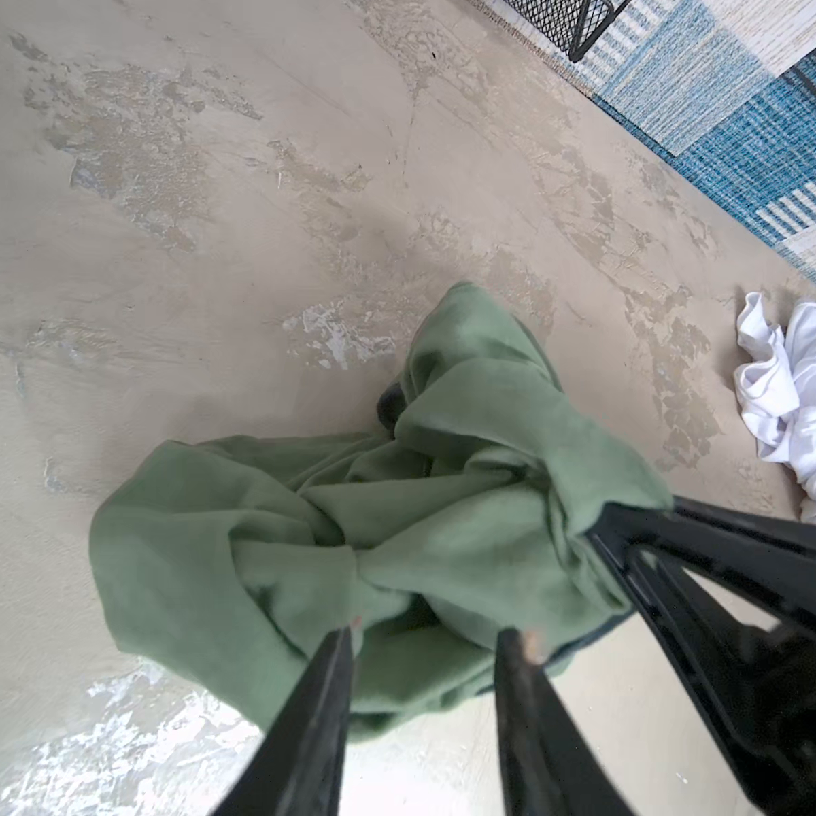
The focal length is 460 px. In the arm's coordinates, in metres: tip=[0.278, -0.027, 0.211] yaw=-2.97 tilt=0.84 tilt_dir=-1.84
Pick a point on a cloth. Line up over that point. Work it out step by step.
Cloth: at (433, 495)
Going straight down, the gripper lands at: (352, 622)
Error right in the picture ≈ 0.027 m
Error up in the picture ≈ 0.036 m
Picture right, in the arm's axes = (cos(yaw), sin(yaw)) = (cos(-2.97), sin(-2.97)) = (-0.985, -0.171)
Picture up, in the arm's axes = (-sin(yaw), cos(yaw)) = (0.171, -0.985)
Move = error right × picture right + error up × picture up = 0.027 × (-0.985, -0.171) + 0.036 × (0.171, -0.985) = (-0.020, -0.040) m
Target = tip + move = (0.278, -0.027) + (-0.020, -0.040) = (0.258, -0.067) m
Length of the move = √((-0.020)² + (-0.040)²) = 0.045 m
Lined up before the move (within 0.02 m)? 0.045 ≥ 0.02, so no
